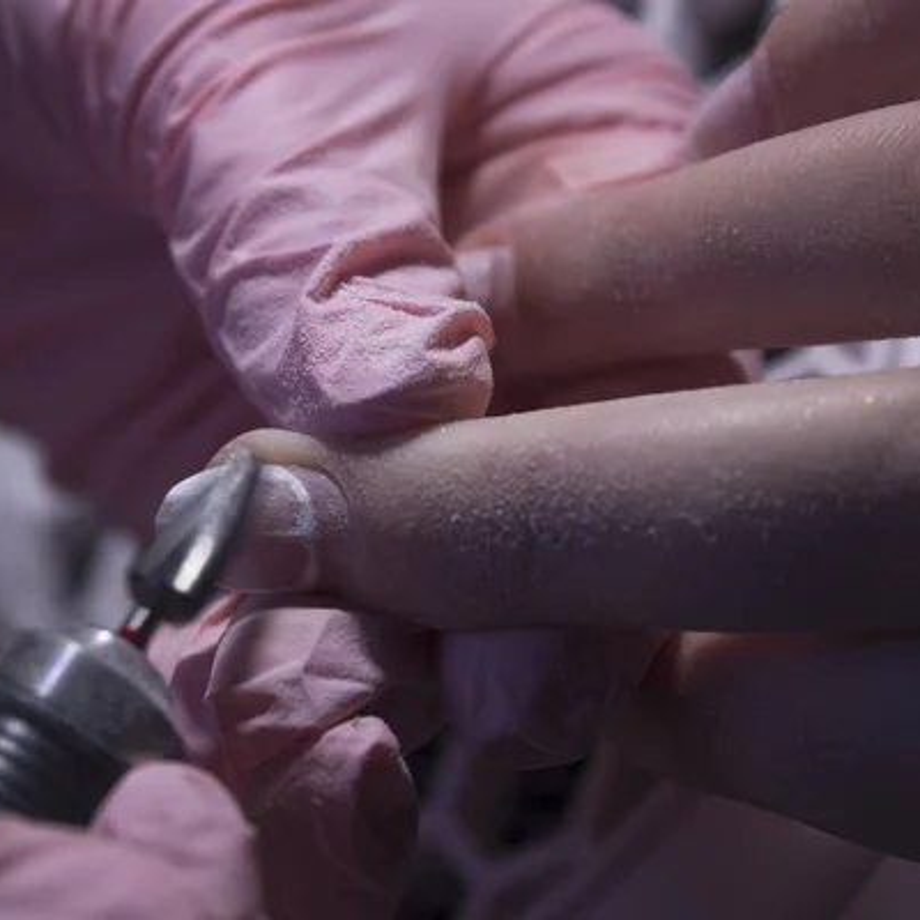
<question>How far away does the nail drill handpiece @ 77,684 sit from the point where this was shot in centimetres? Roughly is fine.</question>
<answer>17 cm or so.</answer>
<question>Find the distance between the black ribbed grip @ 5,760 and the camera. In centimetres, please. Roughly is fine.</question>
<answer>That's 17 cm.</answer>
